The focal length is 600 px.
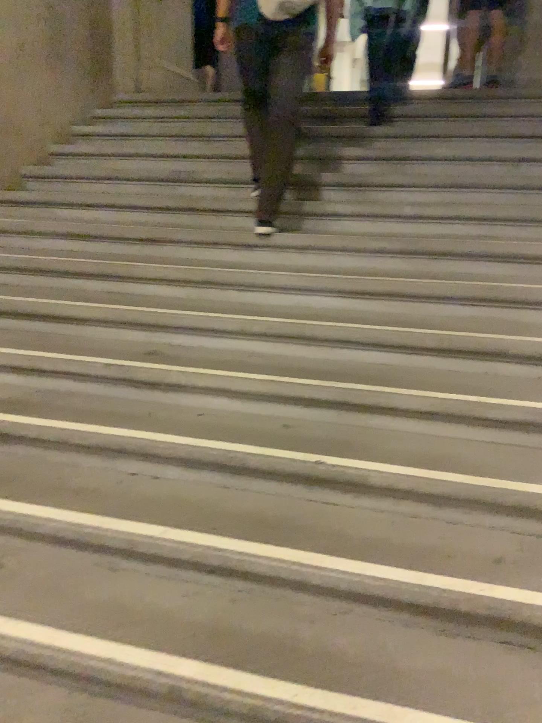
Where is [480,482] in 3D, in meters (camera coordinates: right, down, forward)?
(0.65, 0.40, 1.85)

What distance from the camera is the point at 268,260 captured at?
2.98m

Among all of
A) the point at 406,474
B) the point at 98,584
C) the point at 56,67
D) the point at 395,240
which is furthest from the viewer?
the point at 56,67

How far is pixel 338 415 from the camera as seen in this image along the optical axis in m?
2.20

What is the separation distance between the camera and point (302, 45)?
2912mm

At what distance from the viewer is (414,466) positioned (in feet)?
6.63

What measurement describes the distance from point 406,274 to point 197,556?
1.63m

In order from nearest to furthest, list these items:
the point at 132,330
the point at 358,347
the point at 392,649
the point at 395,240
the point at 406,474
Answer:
1. the point at 392,649
2. the point at 406,474
3. the point at 358,347
4. the point at 132,330
5. the point at 395,240

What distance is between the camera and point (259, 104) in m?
2.94

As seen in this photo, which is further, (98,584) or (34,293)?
(34,293)

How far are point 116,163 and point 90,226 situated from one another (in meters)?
0.86

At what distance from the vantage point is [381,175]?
3605mm

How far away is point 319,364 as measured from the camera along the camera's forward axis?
2414 millimetres

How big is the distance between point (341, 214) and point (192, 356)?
1293 millimetres

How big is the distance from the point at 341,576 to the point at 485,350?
44.9 inches

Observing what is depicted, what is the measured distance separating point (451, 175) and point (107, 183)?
218 cm

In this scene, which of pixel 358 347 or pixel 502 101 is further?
pixel 502 101

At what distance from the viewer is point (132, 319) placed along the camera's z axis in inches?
111

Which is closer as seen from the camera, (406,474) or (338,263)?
(406,474)

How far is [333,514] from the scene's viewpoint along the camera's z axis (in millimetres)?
1916

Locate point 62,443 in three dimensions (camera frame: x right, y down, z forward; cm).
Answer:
(-78, 34, 224)

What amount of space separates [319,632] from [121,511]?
2.41 feet

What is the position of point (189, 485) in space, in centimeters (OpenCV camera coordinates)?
(-28, 45, 204)
